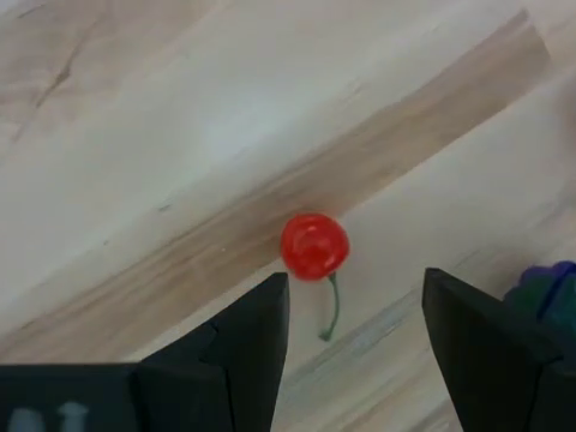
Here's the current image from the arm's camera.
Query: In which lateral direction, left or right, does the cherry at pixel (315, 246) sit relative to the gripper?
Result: Left.
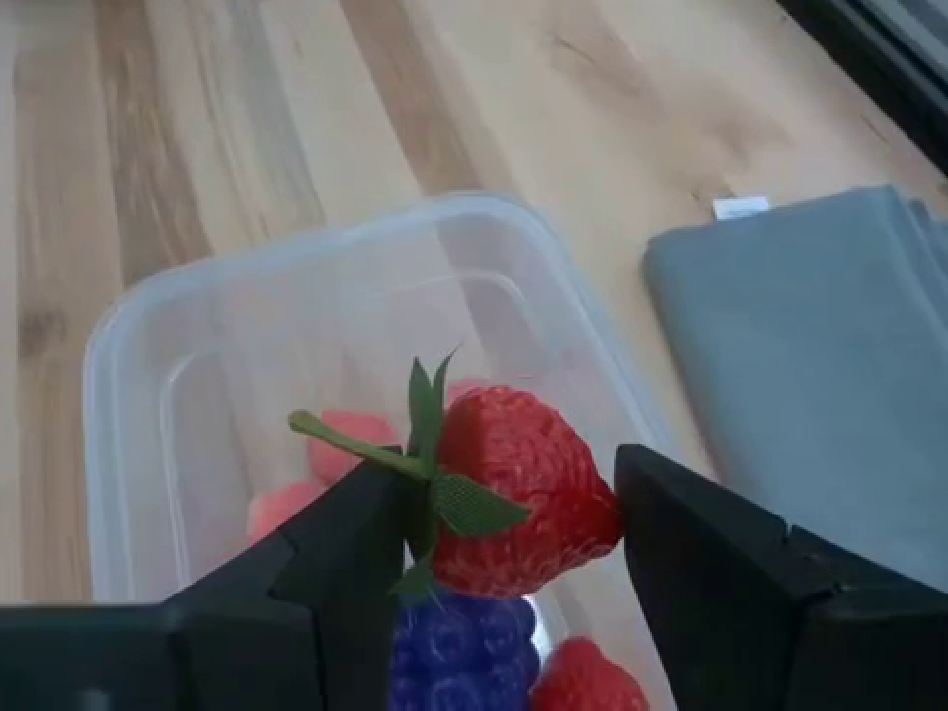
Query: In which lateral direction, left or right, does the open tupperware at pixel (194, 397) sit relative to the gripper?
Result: Left.
